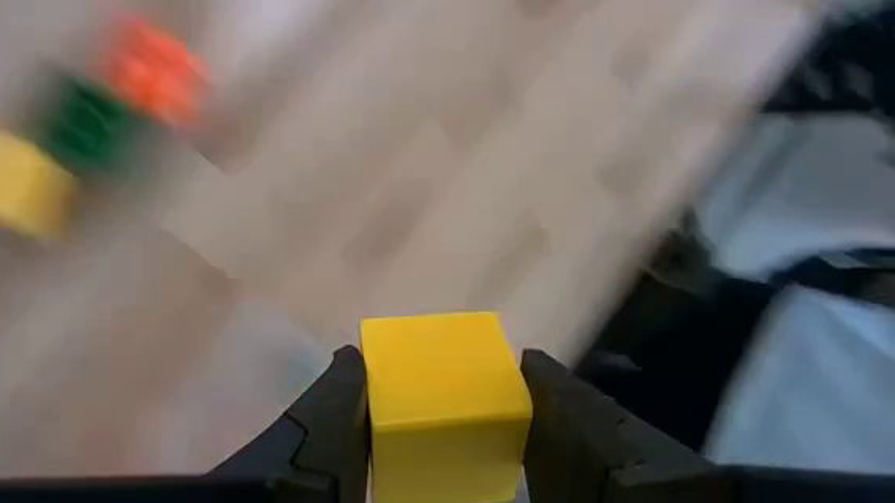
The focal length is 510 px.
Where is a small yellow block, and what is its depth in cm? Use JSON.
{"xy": [441, 405], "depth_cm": 8.7}
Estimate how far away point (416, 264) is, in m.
0.336
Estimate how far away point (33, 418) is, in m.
0.248
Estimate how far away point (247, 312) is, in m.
0.288
